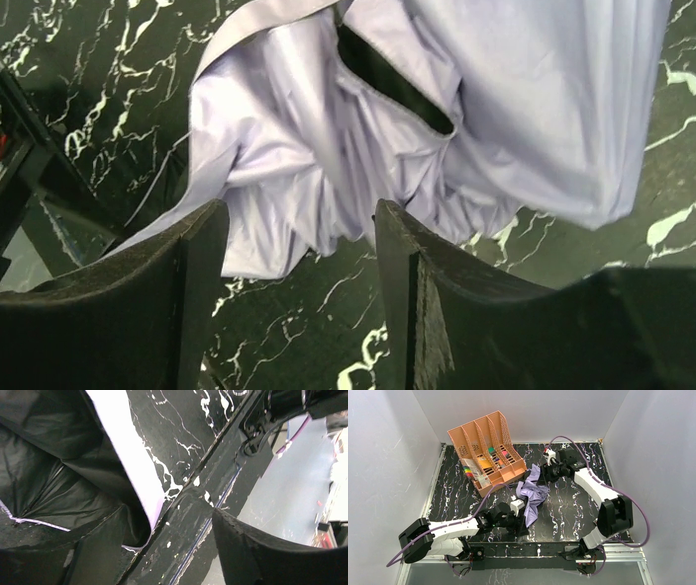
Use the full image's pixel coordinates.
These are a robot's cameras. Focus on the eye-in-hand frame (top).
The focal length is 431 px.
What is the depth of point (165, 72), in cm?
37.8
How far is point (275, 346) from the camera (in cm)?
34.9
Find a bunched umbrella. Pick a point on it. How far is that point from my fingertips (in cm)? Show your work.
Where the fingertips would meet: pixel (298, 208), depth ≈ 14.9 cm
Bunched umbrella: pixel (347, 134), depth ≈ 21.6 cm
Ahead = object depth − fingertip depth = 21.6 − 14.9 = 6.7 cm
Right of the fingertips ≈ 2.1 cm
Down from the fingertips ≈ -3.0 cm
Total distance = √(ahead² + right² + down²) = √(6.7² + 2.1² + (-3.0)²) = 7.6 cm
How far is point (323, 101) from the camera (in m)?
0.21
